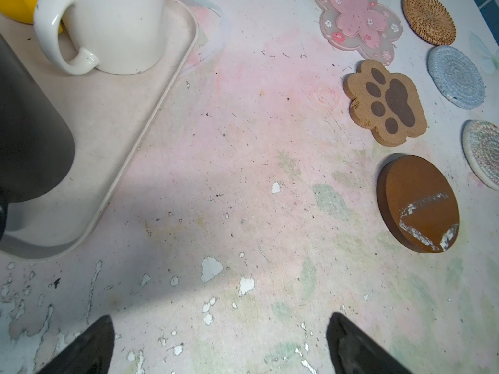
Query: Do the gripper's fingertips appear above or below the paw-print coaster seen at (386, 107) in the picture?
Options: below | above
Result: below
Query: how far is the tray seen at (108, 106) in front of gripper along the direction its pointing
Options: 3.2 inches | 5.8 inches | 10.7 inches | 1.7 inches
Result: 5.8 inches
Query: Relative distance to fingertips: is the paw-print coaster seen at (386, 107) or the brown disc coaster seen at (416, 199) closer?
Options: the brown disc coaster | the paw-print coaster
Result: the brown disc coaster
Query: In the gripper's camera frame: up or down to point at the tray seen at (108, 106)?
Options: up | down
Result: up
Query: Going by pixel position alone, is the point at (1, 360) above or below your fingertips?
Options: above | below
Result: below
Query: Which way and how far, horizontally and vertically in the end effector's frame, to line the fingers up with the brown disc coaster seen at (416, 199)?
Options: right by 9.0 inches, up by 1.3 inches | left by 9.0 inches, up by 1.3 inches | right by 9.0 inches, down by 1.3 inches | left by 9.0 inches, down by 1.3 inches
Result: right by 9.0 inches, down by 1.3 inches
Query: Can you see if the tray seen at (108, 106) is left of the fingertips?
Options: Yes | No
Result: Yes
